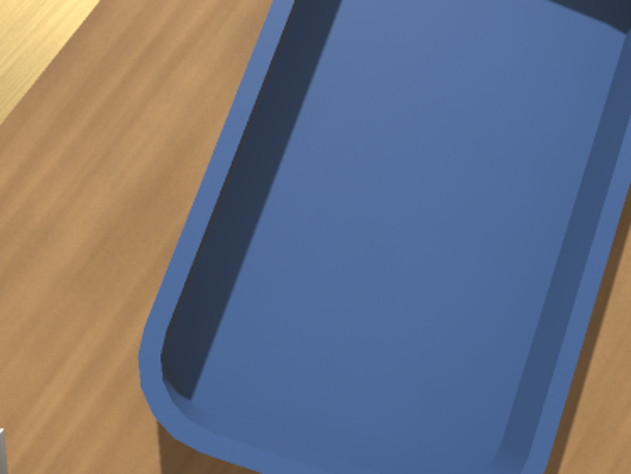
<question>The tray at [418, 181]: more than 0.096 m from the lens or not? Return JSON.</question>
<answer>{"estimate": true}</answer>
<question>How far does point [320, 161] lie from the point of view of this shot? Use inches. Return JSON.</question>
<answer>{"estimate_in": 8.3}</answer>
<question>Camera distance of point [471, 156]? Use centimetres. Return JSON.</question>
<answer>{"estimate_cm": 21.6}</answer>
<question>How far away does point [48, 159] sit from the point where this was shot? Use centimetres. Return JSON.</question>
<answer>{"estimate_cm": 20.9}</answer>
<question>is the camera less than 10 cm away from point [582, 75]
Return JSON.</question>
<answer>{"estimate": false}</answer>
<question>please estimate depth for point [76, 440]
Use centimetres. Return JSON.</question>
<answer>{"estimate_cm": 20.6}</answer>
